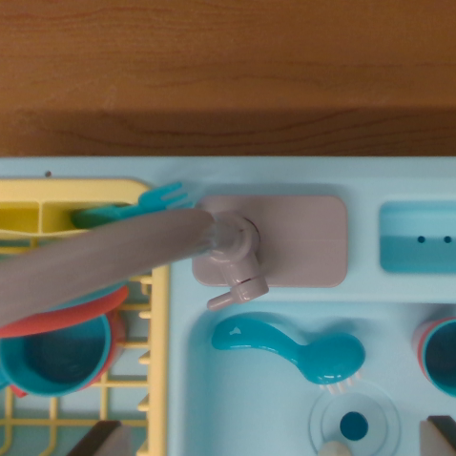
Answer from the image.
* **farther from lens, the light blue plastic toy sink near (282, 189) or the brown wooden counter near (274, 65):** The brown wooden counter.
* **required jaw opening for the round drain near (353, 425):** 1.8 cm.
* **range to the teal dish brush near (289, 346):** 36.8 cm.
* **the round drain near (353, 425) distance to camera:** 37.9 cm.
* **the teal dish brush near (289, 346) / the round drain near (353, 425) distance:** 6.8 cm.
